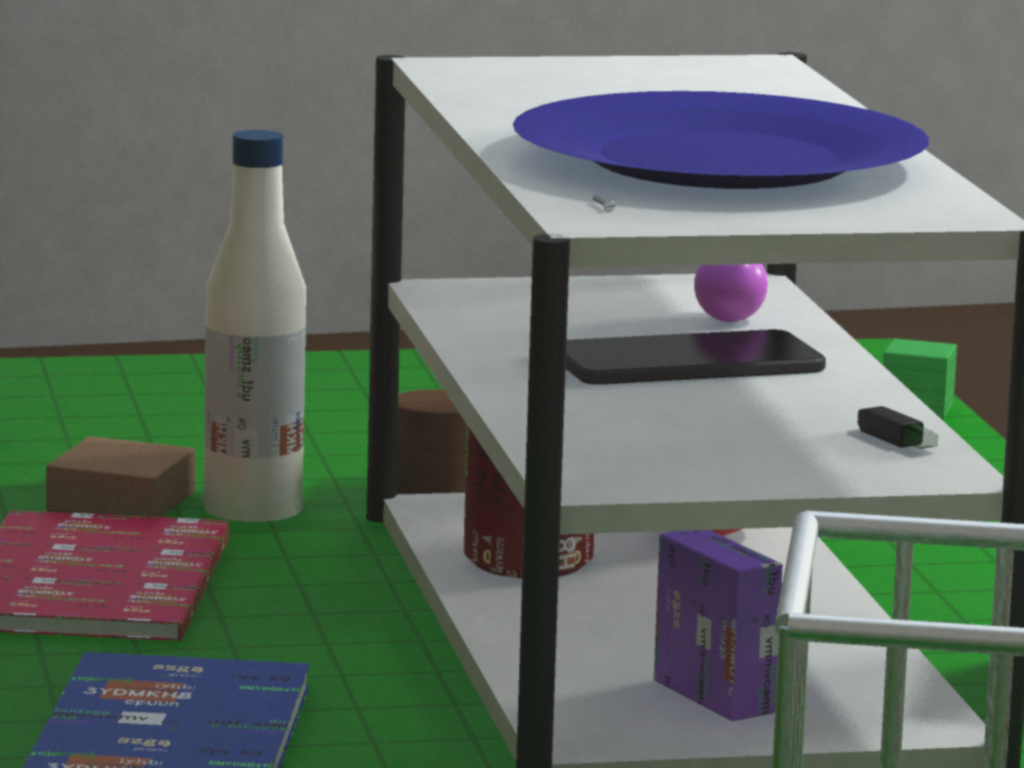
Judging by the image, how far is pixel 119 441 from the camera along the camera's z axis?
2.475 m

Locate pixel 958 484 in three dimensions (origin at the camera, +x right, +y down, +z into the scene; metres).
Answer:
(0.224, 0.050, 2.015)

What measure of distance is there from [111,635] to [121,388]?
1.691 ft

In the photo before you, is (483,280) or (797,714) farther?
(483,280)

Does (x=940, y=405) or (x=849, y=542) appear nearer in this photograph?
(x=849, y=542)

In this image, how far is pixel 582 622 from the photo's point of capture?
7.248ft

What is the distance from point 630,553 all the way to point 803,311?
17.4 cm

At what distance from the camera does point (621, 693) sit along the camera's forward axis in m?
2.099

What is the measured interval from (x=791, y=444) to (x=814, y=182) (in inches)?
5.35

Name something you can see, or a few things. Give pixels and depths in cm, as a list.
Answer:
- box [120, 478]: 241.0 cm
- book [105, 573]: 228.0 cm

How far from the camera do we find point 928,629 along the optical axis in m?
1.694

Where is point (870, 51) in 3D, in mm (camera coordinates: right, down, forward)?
(524, -486, 5878)

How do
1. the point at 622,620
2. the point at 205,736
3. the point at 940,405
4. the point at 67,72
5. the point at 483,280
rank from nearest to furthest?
the point at 205,736, the point at 622,620, the point at 483,280, the point at 940,405, the point at 67,72

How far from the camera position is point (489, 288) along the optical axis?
2382 millimetres

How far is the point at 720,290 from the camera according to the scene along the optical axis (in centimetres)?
229.8

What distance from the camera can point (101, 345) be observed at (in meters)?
5.649

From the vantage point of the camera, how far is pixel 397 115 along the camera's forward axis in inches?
92.99

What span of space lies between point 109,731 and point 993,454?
78.9 centimetres
